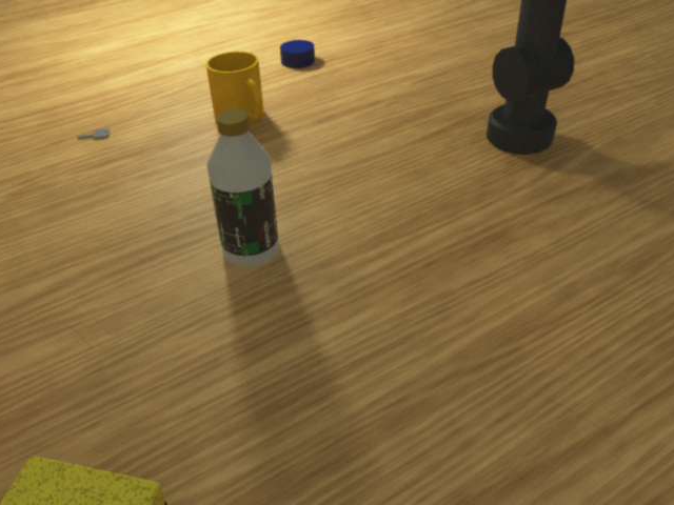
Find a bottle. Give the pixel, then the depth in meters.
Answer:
[242, 193], 0.596 meters

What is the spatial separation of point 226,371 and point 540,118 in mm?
525

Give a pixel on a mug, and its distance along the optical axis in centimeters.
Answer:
(236, 83), 85.2 centimeters

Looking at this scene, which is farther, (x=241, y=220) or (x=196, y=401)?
(x=241, y=220)

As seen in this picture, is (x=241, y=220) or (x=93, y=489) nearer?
(x=93, y=489)

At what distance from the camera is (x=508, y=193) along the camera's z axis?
75.1 cm

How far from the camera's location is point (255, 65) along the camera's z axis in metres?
0.859

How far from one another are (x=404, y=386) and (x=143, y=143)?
54.4cm

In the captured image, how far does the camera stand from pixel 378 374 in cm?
54.4

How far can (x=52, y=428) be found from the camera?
50.4 centimetres

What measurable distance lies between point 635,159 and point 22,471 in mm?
760

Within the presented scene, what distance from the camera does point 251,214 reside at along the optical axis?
0.615 m

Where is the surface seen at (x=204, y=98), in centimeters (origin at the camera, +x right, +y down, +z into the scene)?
(-21.1, -24.6, 97.2)

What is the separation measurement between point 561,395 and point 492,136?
0.407 m

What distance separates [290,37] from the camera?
3.803 ft

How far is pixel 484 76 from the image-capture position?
1002 millimetres

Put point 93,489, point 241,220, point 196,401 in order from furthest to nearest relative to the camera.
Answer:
point 241,220 → point 196,401 → point 93,489

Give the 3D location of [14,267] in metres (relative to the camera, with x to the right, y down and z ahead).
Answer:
(-0.356, 0.017, 0.663)

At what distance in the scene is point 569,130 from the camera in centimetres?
86.1

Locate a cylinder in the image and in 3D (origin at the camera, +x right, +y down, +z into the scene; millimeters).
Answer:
[297,54], at (-67, -333, 1033)
